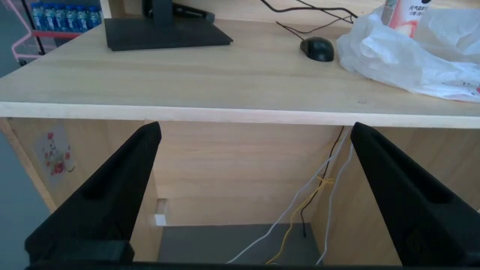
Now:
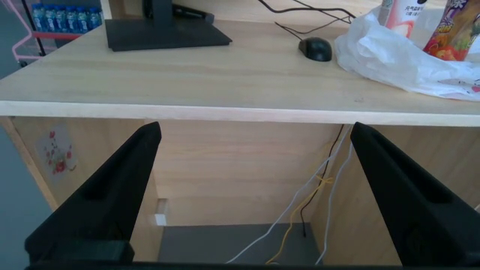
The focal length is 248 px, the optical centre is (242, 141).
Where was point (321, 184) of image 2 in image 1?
[321, 185]
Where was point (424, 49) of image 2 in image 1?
[428, 50]
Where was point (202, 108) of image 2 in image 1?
[202, 109]
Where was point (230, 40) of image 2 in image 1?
[231, 40]
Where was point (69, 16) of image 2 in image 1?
[68, 15]
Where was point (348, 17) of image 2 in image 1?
[350, 17]
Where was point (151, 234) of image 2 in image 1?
[150, 234]
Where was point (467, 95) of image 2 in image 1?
[472, 97]
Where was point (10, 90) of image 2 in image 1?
[7, 90]
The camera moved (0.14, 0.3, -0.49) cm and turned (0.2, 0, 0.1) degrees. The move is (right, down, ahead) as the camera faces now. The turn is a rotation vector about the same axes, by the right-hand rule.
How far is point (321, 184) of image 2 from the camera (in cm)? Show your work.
Match in image 1: (321, 185)
Lens distortion: small
Corrected for the turn = (321, 185) rotated by (-0.2, 0, -0.1) degrees = (321, 186)
Parallax in y = 186 − 184 = 2 px, too small to triangulate
Estimated depth ≈ 105.3 cm
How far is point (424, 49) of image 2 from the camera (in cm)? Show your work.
Match in image 1: (428, 50)
Lens distortion: small
Corrected for the turn = (428, 50) rotated by (-0.2, 0, -0.1) degrees = (428, 51)
Parallax in x = 428 − 424 = 4 px, too small to triangulate
Estimated depth ≈ 41.8 cm
